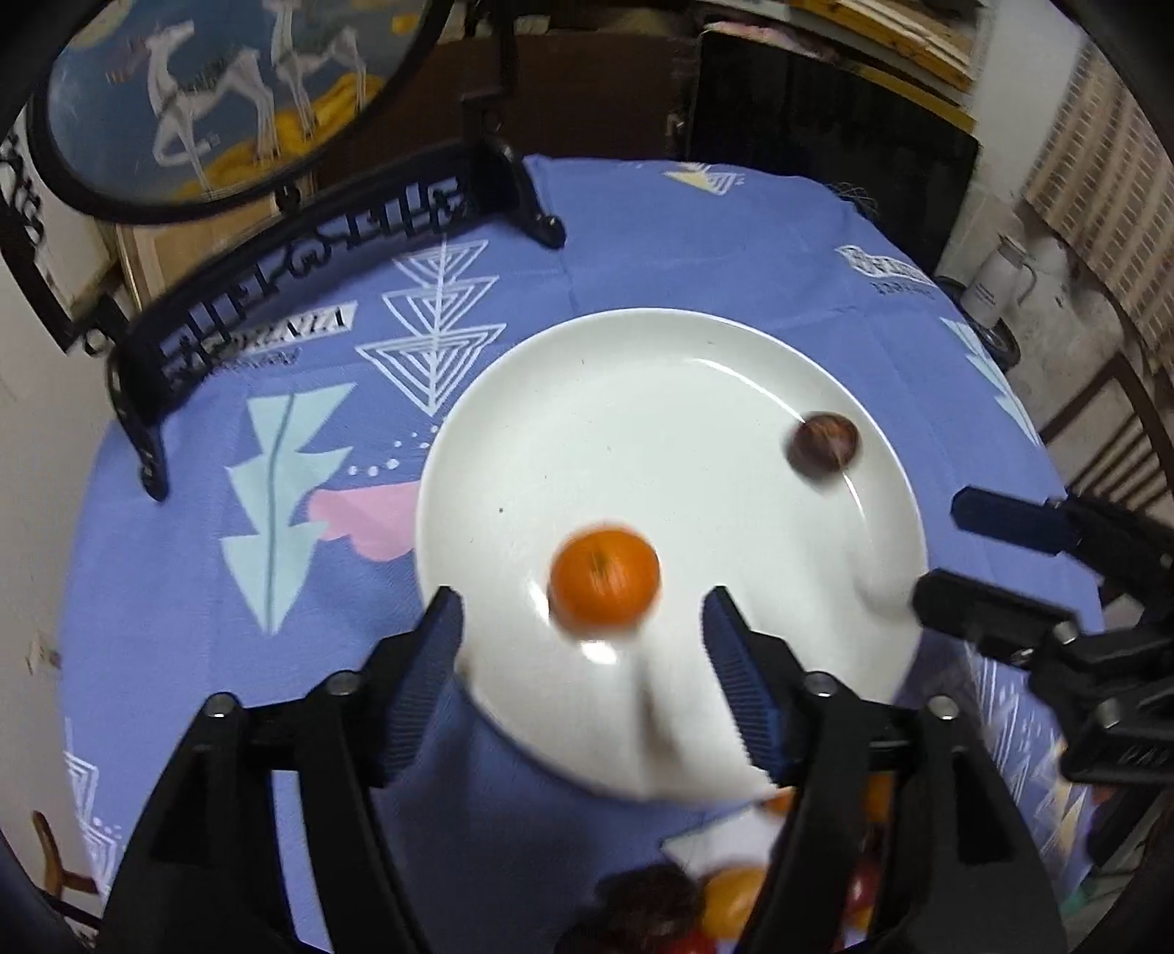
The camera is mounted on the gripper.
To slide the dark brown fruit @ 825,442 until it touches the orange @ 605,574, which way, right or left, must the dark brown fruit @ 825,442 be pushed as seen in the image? left
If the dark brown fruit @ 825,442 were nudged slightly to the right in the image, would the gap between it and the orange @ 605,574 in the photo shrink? no
